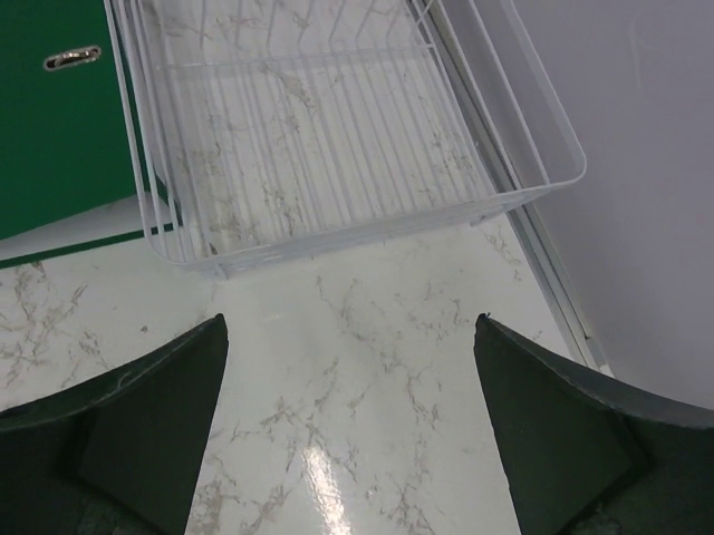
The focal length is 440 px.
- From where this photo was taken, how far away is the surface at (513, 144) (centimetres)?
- Approx. 45.1cm.
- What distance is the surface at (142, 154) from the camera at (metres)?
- Approx. 0.296m.
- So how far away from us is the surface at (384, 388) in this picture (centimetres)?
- Approx. 35.7cm.
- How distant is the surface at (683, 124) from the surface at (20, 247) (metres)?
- Approx. 0.508m.
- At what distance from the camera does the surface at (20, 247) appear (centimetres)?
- Approx. 32.3cm.
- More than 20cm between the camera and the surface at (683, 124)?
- Yes.
